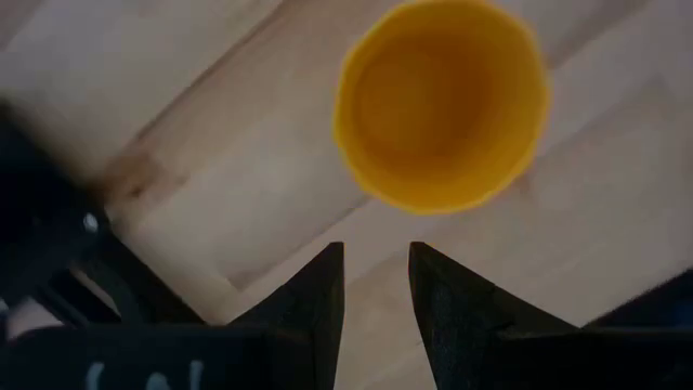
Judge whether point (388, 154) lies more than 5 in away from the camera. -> Yes
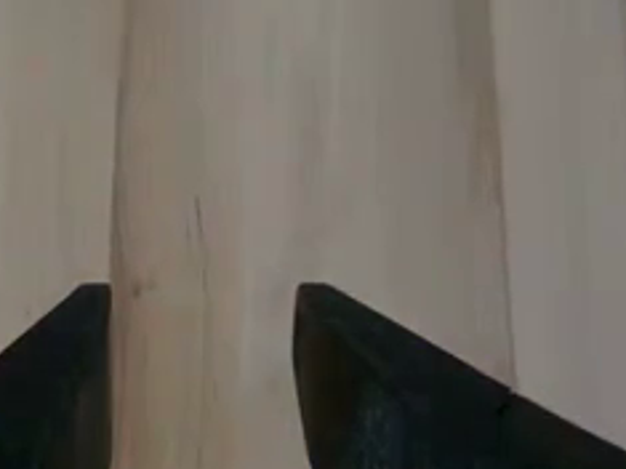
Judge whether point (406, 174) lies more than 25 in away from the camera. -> No
